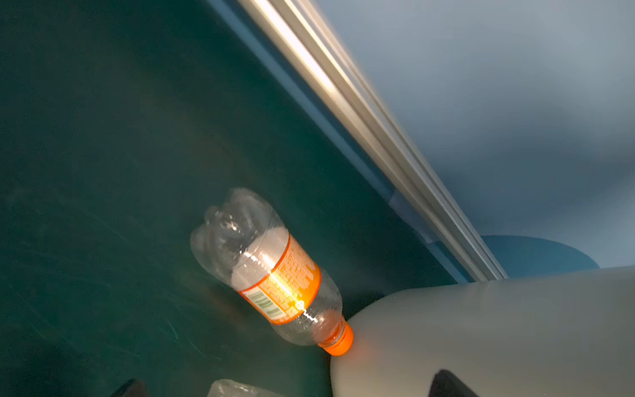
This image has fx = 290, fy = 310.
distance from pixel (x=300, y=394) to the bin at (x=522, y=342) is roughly 7 in
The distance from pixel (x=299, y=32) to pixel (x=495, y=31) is 6 in.
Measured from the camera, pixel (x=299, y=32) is 8 in away.
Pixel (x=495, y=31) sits 9 in from the camera.
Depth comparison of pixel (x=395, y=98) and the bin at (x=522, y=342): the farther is pixel (x=395, y=98).
